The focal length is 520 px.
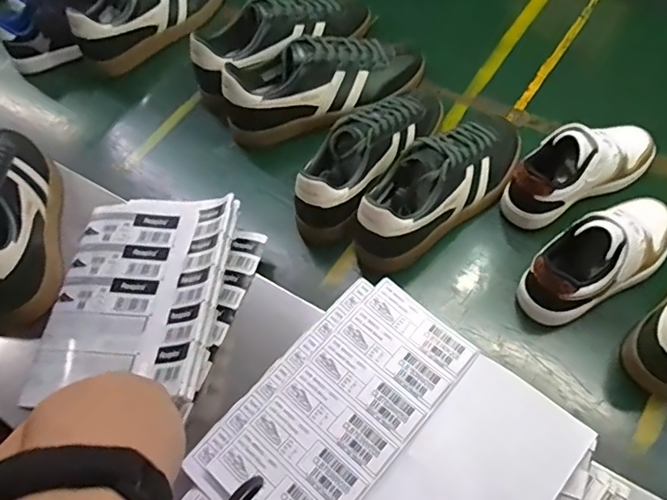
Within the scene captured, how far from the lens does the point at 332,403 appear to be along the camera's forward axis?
0.479 meters

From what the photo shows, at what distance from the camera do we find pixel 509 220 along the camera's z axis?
0.617m

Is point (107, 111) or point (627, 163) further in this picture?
point (107, 111)

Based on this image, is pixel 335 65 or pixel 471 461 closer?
pixel 471 461

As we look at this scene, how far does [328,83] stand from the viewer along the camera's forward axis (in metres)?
0.685

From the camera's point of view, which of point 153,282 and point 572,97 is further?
point 572,97

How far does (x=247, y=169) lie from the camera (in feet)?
2.387

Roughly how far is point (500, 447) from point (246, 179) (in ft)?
1.527

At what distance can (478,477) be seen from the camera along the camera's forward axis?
0.443 meters

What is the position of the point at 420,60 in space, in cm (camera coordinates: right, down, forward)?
(12.2, -26.4, 73.5)

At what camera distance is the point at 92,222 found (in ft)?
2.054

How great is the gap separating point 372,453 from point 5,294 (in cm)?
40.4

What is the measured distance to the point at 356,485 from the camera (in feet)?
1.452

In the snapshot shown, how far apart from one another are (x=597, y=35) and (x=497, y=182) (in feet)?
1.117

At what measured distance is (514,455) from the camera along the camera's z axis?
44.8 cm

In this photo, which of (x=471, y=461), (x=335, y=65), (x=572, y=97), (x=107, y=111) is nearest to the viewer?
(x=471, y=461)

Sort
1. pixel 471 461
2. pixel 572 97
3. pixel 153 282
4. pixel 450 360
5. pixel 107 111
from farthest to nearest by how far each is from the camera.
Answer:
1. pixel 107 111
2. pixel 572 97
3. pixel 153 282
4. pixel 450 360
5. pixel 471 461

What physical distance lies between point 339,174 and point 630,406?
1.294 feet

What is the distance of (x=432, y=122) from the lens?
677 mm

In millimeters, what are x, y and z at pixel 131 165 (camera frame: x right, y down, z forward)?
(-276, -115, 719)

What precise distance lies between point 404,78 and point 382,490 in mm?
530

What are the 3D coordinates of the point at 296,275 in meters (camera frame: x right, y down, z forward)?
(-0.045, 0.030, 0.624)

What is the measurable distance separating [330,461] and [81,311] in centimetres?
31.4
